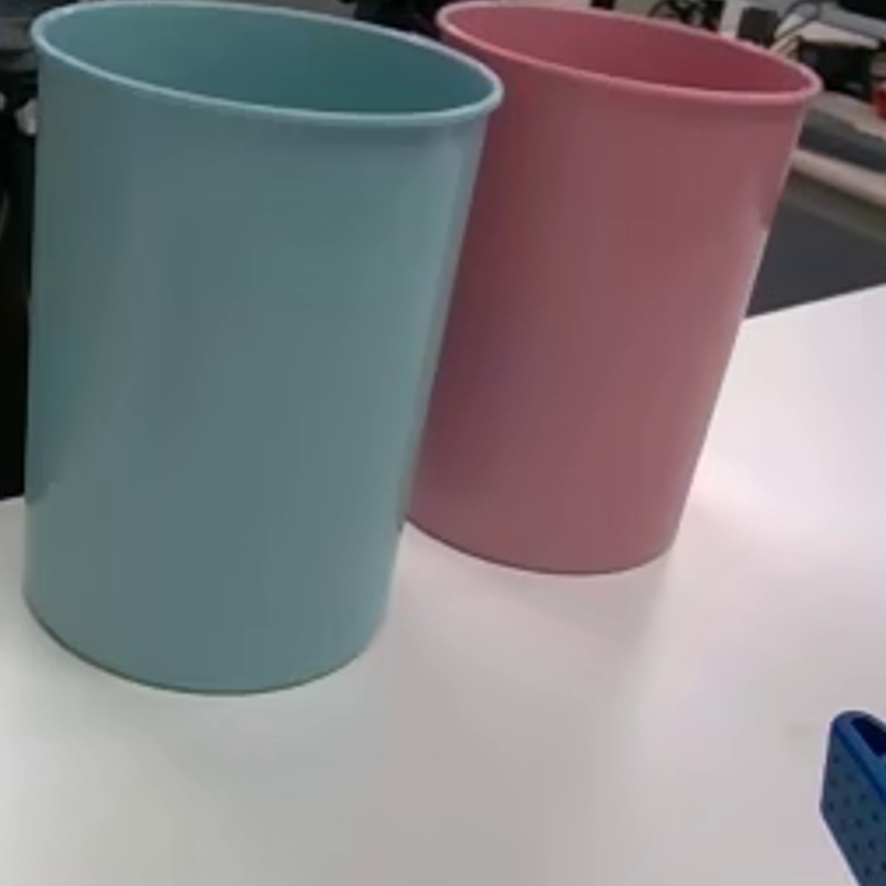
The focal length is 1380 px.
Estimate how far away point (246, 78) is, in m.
0.555
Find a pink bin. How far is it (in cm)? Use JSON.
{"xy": [618, 218], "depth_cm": 53.9}
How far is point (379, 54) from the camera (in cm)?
54.1
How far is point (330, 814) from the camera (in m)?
0.453
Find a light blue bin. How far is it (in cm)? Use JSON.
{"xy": [239, 281], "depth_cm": 43.2}
